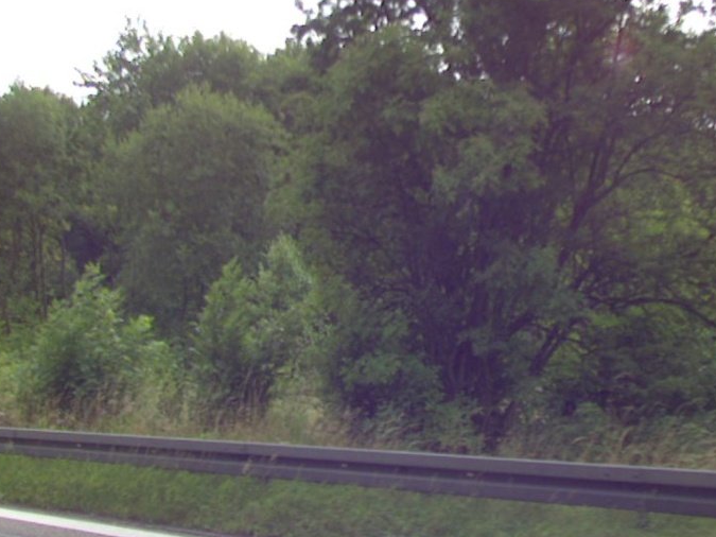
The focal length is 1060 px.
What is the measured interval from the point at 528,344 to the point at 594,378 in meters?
1.65

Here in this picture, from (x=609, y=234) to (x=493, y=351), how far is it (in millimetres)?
2123

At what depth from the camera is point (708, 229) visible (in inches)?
463

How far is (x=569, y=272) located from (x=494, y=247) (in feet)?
2.85

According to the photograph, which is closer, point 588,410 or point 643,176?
point 588,410

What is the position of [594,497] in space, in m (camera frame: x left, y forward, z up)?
(-1.65, 7.24, -1.54)

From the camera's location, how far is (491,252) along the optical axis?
1250cm

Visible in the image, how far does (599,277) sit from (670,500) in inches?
261

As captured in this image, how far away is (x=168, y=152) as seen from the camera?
35.8 metres

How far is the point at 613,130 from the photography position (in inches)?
440

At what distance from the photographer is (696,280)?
12554 millimetres

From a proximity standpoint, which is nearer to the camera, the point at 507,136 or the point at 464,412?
the point at 507,136

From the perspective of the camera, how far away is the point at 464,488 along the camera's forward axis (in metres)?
7.92

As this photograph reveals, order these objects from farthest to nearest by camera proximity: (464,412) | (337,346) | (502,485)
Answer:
1. (337,346)
2. (464,412)
3. (502,485)

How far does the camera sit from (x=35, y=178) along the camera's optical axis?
68.9 meters

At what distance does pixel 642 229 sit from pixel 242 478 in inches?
219

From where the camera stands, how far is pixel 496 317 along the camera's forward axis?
488 inches

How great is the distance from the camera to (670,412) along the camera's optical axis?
11.9 m

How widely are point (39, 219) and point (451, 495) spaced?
56.9 m

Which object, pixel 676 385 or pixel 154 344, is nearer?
pixel 676 385

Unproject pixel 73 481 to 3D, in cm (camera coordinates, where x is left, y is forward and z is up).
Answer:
(291, 1081, -213)

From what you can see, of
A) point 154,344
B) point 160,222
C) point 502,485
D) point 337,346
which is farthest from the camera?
point 160,222

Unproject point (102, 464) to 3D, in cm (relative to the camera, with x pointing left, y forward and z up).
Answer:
(276, 1140, -207)
